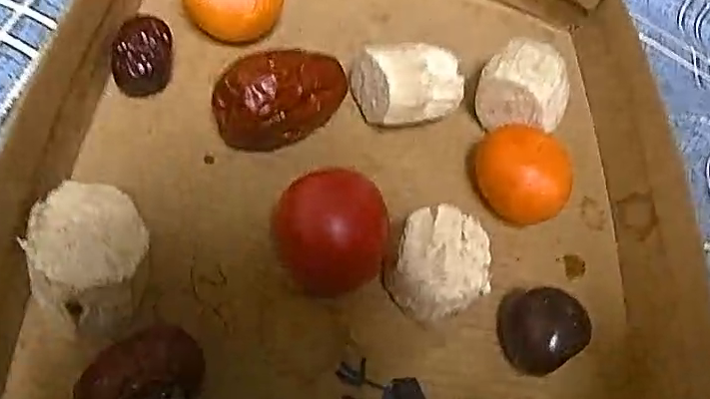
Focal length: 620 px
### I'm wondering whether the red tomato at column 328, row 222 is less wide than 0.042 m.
Yep.

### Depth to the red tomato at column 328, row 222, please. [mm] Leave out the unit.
149

